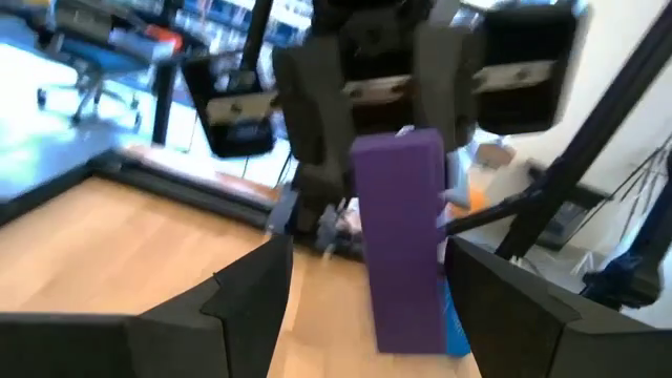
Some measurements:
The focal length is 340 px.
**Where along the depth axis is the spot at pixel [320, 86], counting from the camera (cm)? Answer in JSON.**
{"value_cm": 16}

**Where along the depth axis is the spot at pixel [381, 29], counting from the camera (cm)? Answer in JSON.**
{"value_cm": 17}

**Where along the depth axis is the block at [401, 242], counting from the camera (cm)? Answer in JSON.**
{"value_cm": 10}

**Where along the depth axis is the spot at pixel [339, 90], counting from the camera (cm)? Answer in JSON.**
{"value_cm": 16}

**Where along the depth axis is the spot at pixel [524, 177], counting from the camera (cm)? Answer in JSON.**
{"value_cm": 316}

